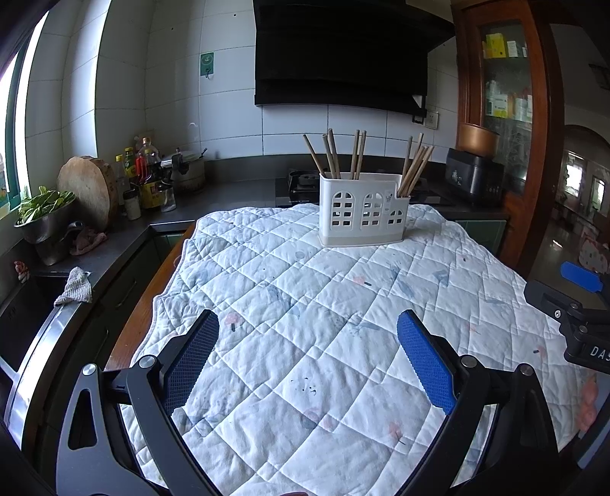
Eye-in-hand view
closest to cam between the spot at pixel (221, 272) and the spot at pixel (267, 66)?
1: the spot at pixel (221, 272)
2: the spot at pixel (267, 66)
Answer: 1
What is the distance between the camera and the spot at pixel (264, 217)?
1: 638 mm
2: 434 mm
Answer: 1
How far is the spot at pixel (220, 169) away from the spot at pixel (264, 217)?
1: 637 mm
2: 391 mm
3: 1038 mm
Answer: 1
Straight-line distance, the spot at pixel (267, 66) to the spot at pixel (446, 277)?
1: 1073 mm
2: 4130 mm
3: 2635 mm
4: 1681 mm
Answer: 1
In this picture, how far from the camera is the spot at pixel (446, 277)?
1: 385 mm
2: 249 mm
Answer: 1
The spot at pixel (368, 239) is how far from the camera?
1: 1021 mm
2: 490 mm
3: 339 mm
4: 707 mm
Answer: 2
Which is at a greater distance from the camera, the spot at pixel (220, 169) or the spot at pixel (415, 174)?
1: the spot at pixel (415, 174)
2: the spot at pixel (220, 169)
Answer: 2
